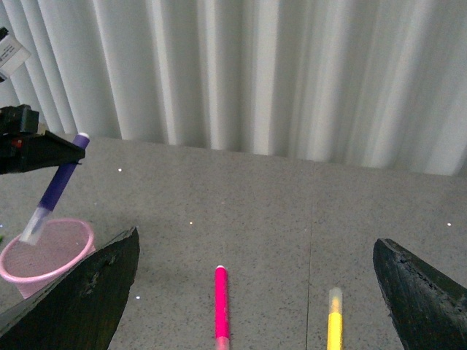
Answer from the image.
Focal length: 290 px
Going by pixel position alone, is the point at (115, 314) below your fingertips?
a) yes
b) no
a
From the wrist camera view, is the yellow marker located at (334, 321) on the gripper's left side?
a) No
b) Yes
a
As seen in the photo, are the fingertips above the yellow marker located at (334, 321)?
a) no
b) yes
b
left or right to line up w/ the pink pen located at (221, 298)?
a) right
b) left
b
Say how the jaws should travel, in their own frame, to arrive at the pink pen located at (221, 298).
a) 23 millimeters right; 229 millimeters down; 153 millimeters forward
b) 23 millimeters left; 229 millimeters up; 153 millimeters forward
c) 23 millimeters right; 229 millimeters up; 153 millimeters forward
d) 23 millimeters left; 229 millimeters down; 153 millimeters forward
d
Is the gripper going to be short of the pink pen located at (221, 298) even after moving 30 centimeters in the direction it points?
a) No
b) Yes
a
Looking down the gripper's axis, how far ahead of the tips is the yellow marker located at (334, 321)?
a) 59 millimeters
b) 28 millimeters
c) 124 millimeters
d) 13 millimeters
c
